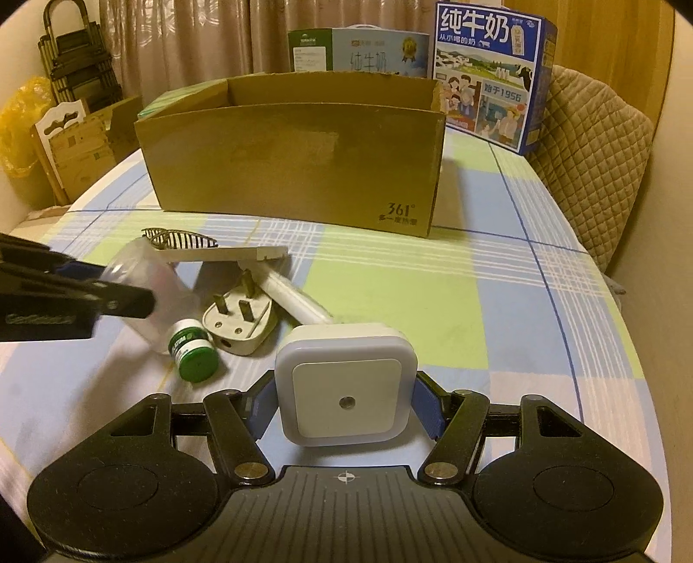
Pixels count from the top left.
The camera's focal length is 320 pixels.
distance camera the blue-green checked cloth near (433, 303)
(a) 252 mm (b) 528 mm
Answer: a
If you stretched a string from the padded chair near (598, 165) straight to the white square night-light plug near (347, 386), how long would it be?
(a) 1150 mm (b) 797 mm
Answer: b
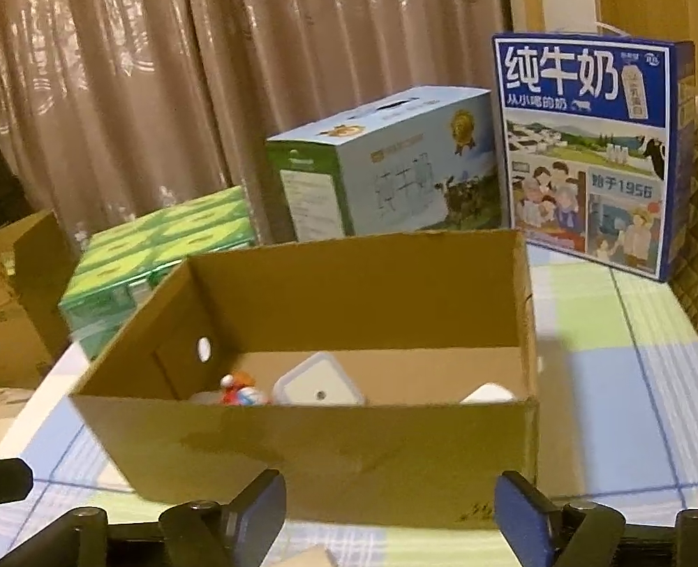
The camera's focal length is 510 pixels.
distance camera the point at (208, 119)
(a) 775 mm (b) 394 mm (c) 1523 mm (d) 200 mm
Answer: c
If you stretched a string from the white square container near (318, 385) straight to the open cardboard box near (321, 444), how long would it be?
(a) 62 mm (b) 15 mm (c) 30 mm (d) 129 mm
Answer: d
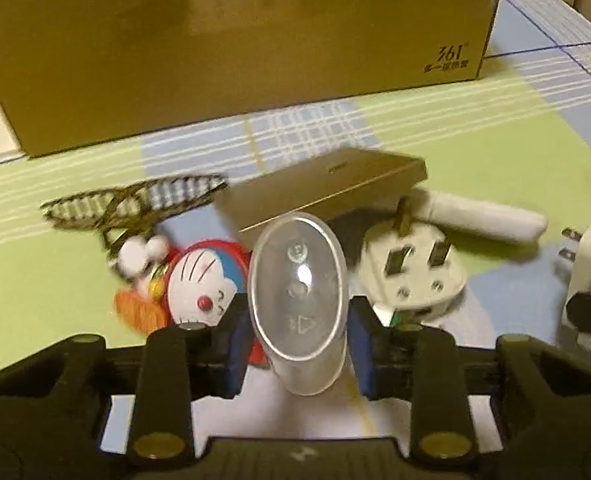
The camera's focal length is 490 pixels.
distance camera the white stick near (487, 219)
(a) 985 mm (b) 223 mm (c) 106 mm (d) 468 mm
Answer: b
If you stretched a string from the Doraemon toy near (205, 281) straight to the open cardboard box near (238, 33), how long would it be?
(a) 498 mm (b) 149 mm (c) 222 mm (d) 333 mm
Answer: b
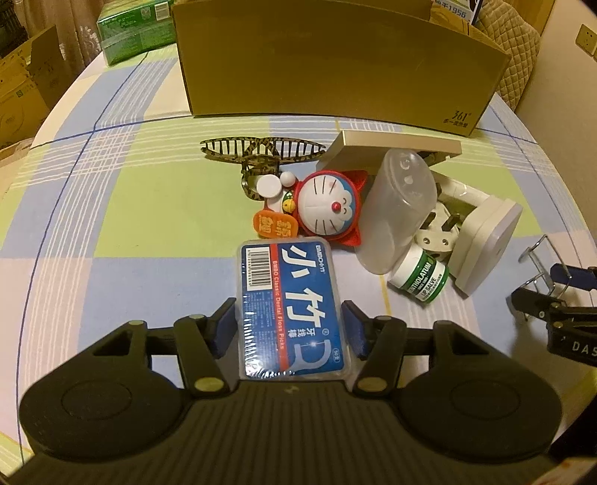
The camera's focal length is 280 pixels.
distance camera the Doraemon toy near (328, 207)
(a) 164 mm (b) 646 mm (c) 1284 mm (d) 325 mm
Answer: a
If you stretched a string from the green lip salve jar near (420, 275) straight to the white plug near (436, 239), how long would it be?
(a) 25 mm (b) 40 mm
Answer: b
